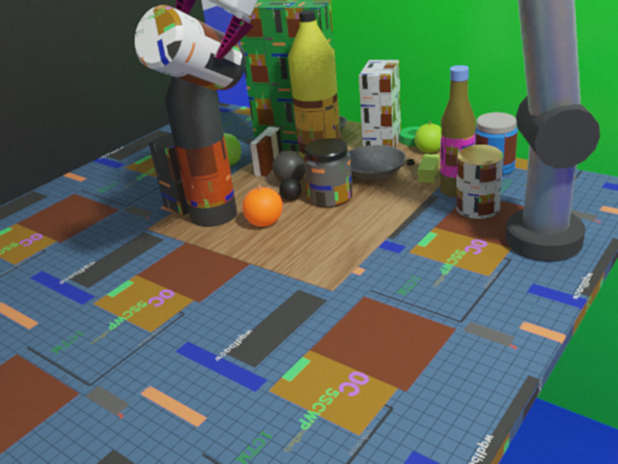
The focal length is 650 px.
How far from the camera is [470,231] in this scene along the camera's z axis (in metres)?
1.095

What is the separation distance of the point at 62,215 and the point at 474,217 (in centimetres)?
78.7

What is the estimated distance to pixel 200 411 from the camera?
0.805 m

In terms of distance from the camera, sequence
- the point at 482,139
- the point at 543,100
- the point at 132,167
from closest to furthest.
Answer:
the point at 543,100 → the point at 482,139 → the point at 132,167

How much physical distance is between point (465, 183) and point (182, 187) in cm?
51.0

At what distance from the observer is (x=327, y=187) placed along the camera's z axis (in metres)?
1.180

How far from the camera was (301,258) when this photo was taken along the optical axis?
1.072m

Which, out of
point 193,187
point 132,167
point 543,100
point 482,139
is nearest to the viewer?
point 543,100

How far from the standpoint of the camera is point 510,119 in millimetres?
1224

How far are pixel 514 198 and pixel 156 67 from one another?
0.677 m

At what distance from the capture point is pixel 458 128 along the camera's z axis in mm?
1128

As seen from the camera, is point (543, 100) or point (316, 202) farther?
point (316, 202)

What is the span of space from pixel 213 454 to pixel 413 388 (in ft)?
0.827

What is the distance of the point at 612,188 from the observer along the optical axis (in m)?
1.170

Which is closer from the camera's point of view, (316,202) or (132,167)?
(316,202)

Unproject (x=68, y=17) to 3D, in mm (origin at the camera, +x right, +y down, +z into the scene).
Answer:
(-503, -446, 1366)

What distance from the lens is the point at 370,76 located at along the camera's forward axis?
4.275ft

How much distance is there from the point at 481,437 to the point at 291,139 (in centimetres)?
85.0

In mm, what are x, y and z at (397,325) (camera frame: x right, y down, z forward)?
(123, 129, 908)

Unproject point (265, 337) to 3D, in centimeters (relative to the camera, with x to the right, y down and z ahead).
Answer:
(-6.1, 14.7, 91.2)

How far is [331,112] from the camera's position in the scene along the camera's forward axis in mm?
1276

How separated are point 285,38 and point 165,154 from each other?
0.350 metres
